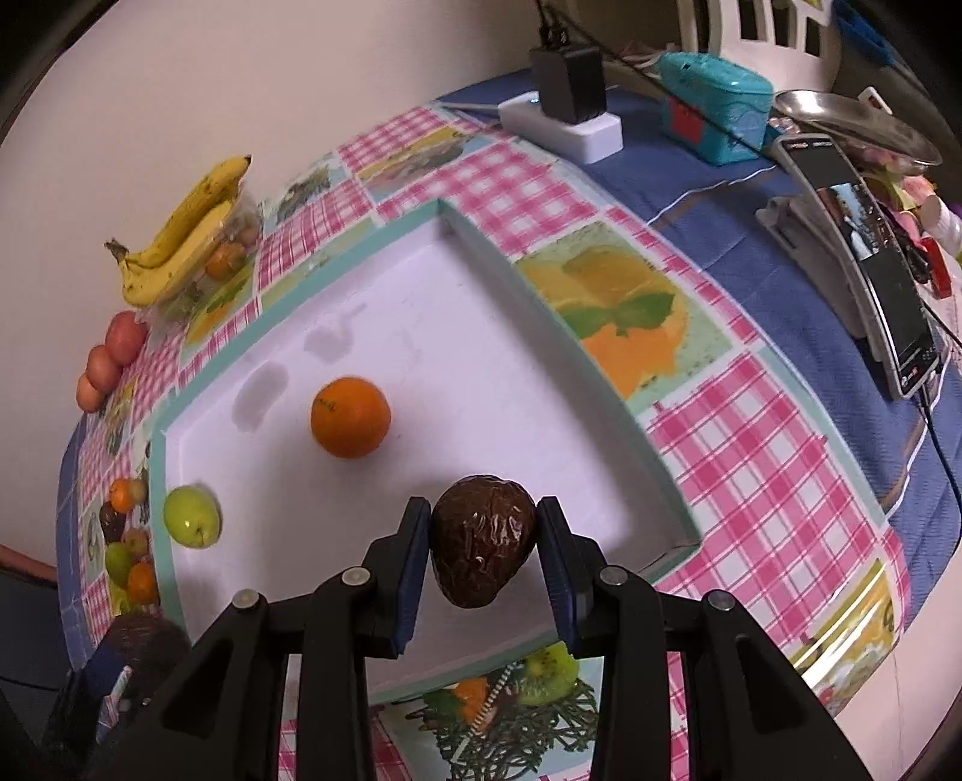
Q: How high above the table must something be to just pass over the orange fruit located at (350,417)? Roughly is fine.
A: roughly 3 centimetres
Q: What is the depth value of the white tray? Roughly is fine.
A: roughly 18 centimetres
